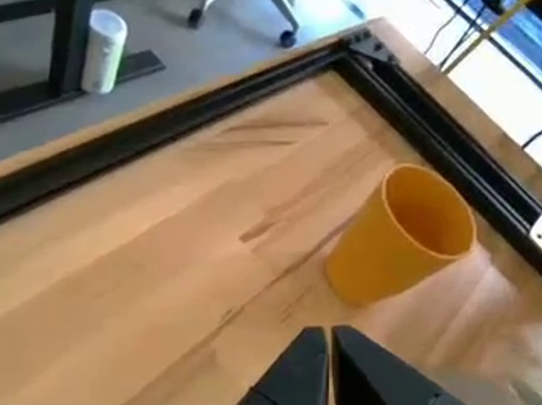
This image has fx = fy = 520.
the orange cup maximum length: 12.3 centimetres.
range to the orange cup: 33.5 centimetres.
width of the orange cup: 6.7 centimetres.
